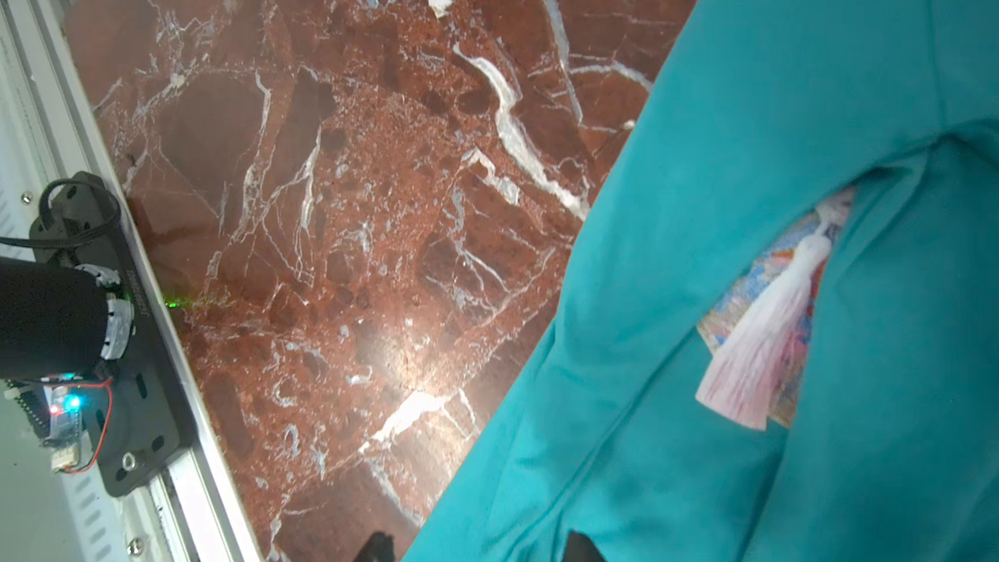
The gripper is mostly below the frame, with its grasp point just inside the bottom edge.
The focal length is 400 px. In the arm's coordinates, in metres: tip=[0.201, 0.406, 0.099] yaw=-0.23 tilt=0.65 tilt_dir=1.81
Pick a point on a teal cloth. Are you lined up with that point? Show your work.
Teal cloth: at (847, 543)
Where the gripper would land, going straight down: (527, 473)
Gap right in the picture ≈ 0.109 m
Gap up in the picture ≈ -0.017 m
Picture right, in the arm's axes = (cos(yaw), sin(yaw)) = (cos(-0.23), sin(-0.23)) = (0.974, -0.228)
Picture up, in the arm's axes = (-sin(yaw), cos(yaw)) = (0.228, 0.974)
Move = gap right × picture right + gap up × picture up = 0.109 × (0.974, -0.228) + (-0.017) × (0.228, 0.974) = (0.102, -0.041) m
New position = tip + move = (0.201, 0.406) + (0.102, -0.041) = (0.303, 0.365) m
Length of the move = √(0.102² + (-0.041)²) = 0.110 m
Lined up (within 0.02 m)? 0.110 ≥ 0.02, so no
